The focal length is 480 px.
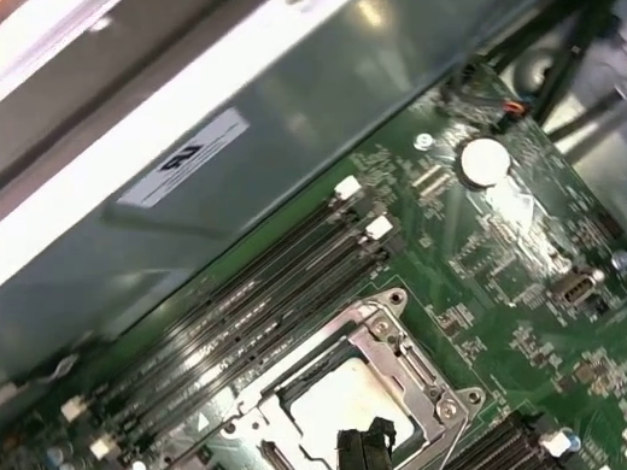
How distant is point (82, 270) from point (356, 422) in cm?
13.1

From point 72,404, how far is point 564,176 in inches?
9.15

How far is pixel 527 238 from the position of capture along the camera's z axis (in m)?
0.207

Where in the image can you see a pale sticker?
(182,159)

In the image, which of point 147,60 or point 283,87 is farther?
point 283,87

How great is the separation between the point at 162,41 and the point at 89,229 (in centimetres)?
5.4

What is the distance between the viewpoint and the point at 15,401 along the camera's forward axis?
0.625 feet

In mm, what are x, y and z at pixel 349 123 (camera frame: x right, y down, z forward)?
(13, -41, 177)

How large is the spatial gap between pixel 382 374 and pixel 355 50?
0.444 ft

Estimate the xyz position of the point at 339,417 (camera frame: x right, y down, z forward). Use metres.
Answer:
(0.011, 0.079, 0.201)

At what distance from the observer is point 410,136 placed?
0.696 ft

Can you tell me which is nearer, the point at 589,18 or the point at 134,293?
the point at 134,293

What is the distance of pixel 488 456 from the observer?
0.200 metres

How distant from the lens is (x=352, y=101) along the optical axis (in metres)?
0.156

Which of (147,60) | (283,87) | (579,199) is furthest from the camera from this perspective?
(579,199)

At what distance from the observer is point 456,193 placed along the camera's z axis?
21.0cm

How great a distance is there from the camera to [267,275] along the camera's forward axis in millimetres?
212

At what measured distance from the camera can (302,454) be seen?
0.667 ft
